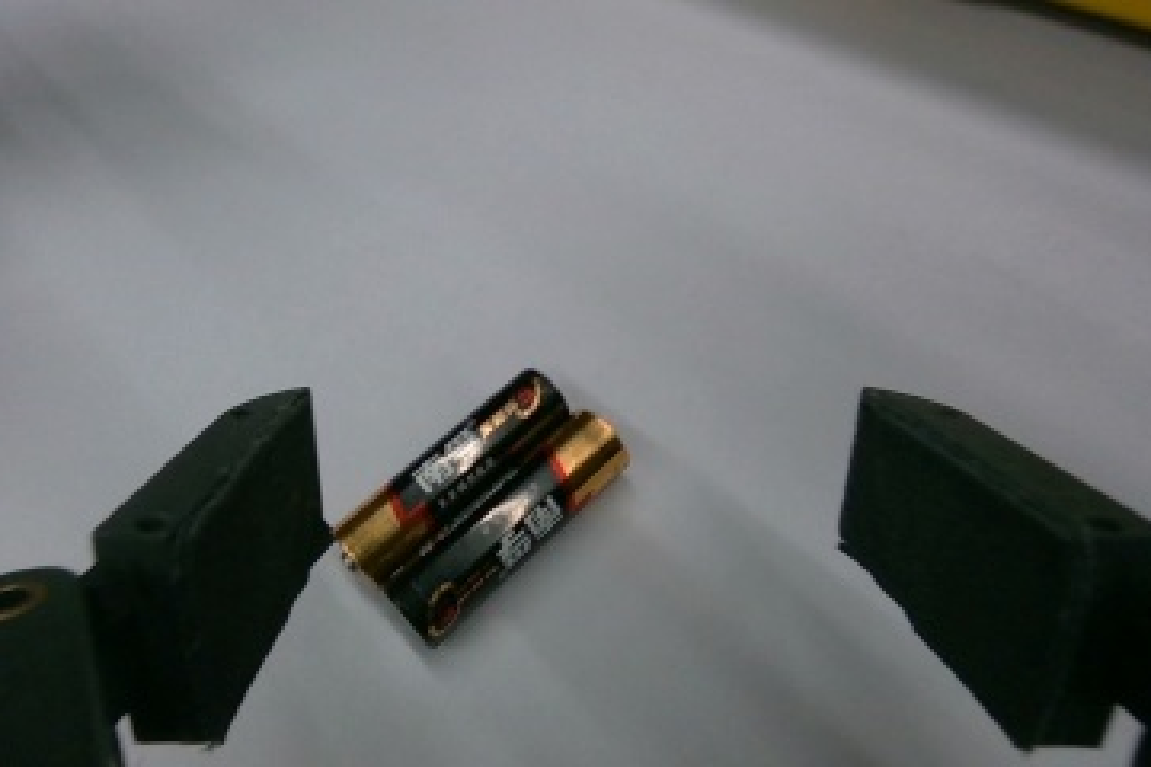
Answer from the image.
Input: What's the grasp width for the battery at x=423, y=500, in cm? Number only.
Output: 1.2
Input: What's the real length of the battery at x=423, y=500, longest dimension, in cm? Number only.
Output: 4.9
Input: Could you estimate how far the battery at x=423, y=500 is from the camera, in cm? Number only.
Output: 12.6
